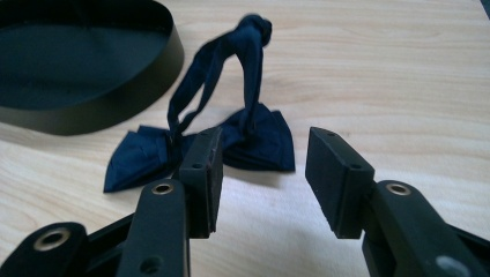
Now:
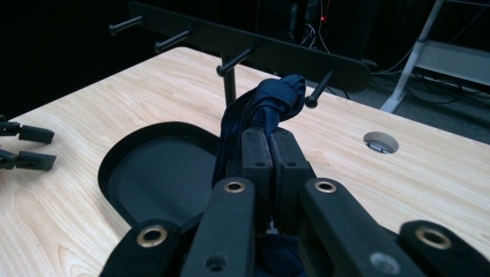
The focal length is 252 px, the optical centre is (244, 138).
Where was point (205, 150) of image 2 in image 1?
[52, 24]
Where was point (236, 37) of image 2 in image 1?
out of view
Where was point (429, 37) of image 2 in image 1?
out of view
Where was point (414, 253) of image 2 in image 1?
on the gripper
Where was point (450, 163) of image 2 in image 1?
out of view
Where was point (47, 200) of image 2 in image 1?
out of view
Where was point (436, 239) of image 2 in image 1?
on the gripper
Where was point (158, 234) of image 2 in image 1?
on the gripper
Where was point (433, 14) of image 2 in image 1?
out of view
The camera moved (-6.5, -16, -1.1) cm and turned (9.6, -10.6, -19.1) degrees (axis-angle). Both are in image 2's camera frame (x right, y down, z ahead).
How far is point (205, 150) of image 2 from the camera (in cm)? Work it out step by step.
Match in image 1: (52, 24)
Lens distortion: small
Without the rotation = (52, 24) rotated by (-9.6, 10.6, 19.1) degrees = (159, 40)
Shift in y = 40 - 150 = -110 px
Pixels from centre = 40 - 138 = -98 px
Depth = (focal length * move down - pixels from centre * move ahead) / shift = (252 * (-16) - (-98) * (-1.1)) / (-110) = (-4032 - 107.8) / (-110) = -4139.8 / (-110) = 37.6 cm
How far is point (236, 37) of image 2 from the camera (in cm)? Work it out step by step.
Match in image 1: out of view, so can't triangulate
Estimated depth: about 20.5 cm
